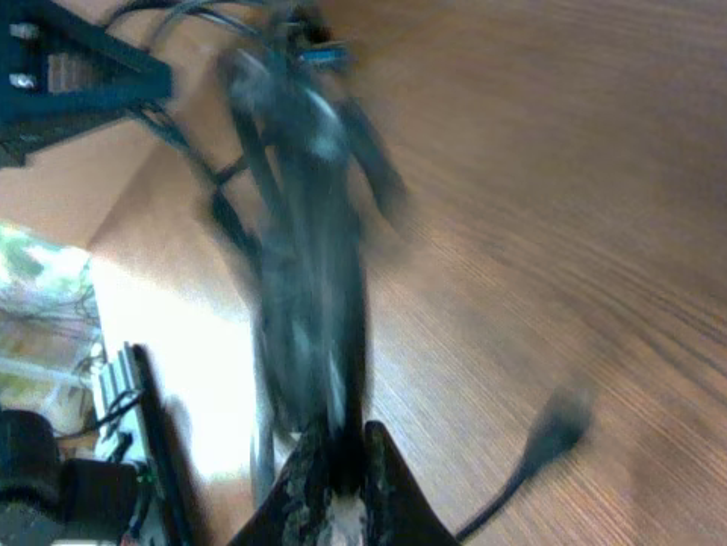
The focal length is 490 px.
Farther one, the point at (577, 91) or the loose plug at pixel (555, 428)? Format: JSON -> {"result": "point at (577, 91)"}
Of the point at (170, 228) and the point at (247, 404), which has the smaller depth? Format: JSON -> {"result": "point at (247, 404)"}
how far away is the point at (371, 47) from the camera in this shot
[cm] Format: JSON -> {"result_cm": 51.6}
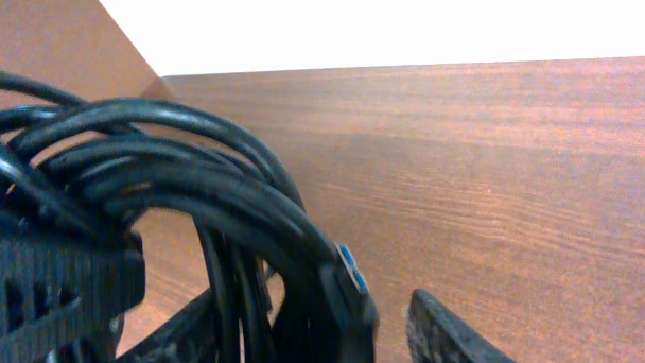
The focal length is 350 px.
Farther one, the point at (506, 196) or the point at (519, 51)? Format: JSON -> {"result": "point at (519, 51)"}
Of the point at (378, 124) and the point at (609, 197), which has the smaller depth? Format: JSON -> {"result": "point at (609, 197)"}
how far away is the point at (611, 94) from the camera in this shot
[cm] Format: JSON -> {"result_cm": 33.7}
